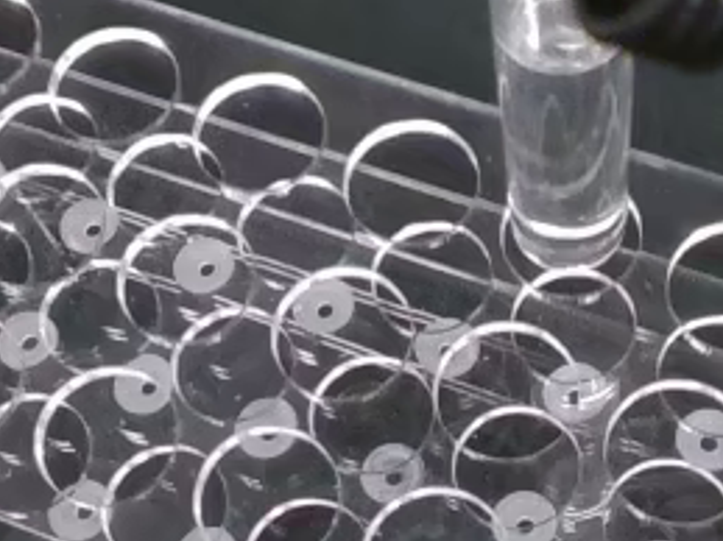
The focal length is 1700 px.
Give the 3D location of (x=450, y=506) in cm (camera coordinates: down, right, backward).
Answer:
(4.0, 1.5, -28.6)

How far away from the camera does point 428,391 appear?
294 mm

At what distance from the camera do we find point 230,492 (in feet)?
0.96

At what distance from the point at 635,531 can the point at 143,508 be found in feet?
0.27

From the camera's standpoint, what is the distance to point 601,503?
0.925ft

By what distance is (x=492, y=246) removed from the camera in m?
0.30

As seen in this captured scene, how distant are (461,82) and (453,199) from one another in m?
0.04

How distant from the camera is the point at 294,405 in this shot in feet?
0.97

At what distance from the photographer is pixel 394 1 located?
13.09 inches

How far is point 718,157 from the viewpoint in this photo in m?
0.31

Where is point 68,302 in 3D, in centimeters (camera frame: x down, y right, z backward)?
(0.6, -5.3, -31.0)

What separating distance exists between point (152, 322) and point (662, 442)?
9.3 cm

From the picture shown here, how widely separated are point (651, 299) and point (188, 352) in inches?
3.23

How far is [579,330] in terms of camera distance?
292 mm

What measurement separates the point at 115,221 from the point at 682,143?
10.5 cm

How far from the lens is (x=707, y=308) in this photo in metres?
0.29

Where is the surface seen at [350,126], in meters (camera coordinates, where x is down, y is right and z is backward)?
(-0.021, -0.002, -0.250)

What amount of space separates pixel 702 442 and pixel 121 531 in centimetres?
9.9
